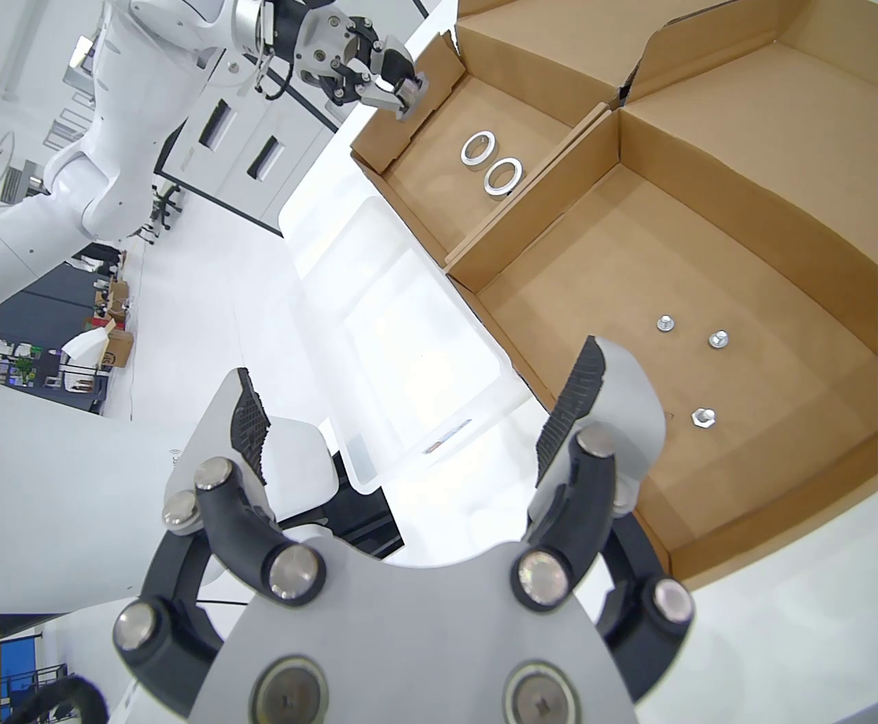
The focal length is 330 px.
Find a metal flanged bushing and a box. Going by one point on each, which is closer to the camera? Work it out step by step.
Metal flanged bushing: at (501, 164), depth ≈ 40.4 cm
Box: at (120, 343), depth ≈ 360.4 cm
Depths: 40.4 < 360.4
Answer: metal flanged bushing
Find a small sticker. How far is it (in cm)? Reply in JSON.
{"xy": [464, 423], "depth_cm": 33.1}
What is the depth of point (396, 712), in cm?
4.2
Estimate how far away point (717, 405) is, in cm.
24.4
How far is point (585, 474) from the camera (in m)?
0.069
